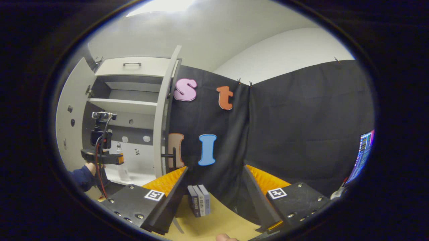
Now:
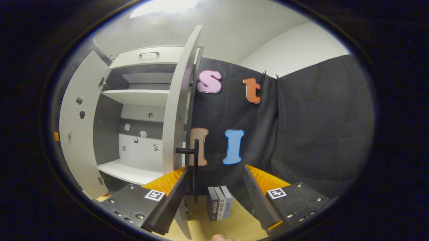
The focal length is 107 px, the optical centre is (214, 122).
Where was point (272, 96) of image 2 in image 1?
[244, 103]
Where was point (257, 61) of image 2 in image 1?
[232, 69]
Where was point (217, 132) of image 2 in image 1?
[191, 136]
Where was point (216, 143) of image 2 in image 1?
[191, 146]
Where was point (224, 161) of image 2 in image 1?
[199, 163]
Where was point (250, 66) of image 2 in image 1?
[225, 74]
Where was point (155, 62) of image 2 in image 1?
[137, 74]
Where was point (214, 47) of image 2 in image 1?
[194, 51]
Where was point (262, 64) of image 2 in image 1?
[236, 72]
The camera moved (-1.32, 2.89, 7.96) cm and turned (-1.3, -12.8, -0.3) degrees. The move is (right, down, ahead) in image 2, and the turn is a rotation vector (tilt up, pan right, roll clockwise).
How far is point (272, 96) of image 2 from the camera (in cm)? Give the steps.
In image 1: (244, 103)
Lens distortion: too large to triangulate
Depth: about 86.3 cm
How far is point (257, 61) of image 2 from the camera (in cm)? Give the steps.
In image 1: (232, 69)
Lens distortion: too large to triangulate
Depth: about 139.9 cm
